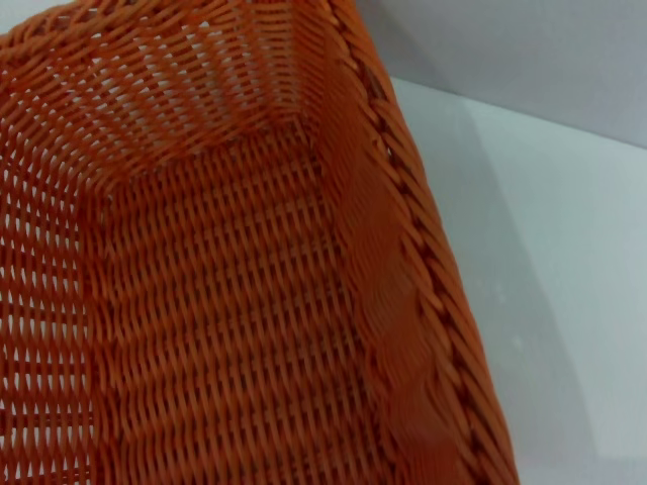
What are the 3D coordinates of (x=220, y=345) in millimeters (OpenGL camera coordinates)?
(-56, -52, -314)

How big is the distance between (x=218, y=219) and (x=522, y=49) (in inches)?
7.01

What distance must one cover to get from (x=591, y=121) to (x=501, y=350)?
119 mm

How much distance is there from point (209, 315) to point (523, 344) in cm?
15.7

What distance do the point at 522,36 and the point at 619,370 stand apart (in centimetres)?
15.1

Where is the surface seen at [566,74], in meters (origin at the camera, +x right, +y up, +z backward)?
(0.105, 0.075, -0.274)

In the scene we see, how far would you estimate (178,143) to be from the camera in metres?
0.357

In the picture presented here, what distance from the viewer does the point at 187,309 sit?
1.070 feet

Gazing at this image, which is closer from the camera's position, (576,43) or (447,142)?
(576,43)

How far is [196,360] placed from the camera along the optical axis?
1.030 feet

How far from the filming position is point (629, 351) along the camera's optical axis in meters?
0.274

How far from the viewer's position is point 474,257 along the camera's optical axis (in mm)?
307

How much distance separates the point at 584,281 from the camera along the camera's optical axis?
289 mm

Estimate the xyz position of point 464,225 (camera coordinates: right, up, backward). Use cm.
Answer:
(6.9, 0.9, -31.4)

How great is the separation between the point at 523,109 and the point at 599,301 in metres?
0.104

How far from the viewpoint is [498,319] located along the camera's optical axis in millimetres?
294

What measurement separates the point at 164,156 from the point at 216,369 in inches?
5.22

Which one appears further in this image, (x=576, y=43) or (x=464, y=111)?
(x=464, y=111)

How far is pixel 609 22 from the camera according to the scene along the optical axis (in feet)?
0.769

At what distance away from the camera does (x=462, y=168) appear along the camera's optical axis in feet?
1.066
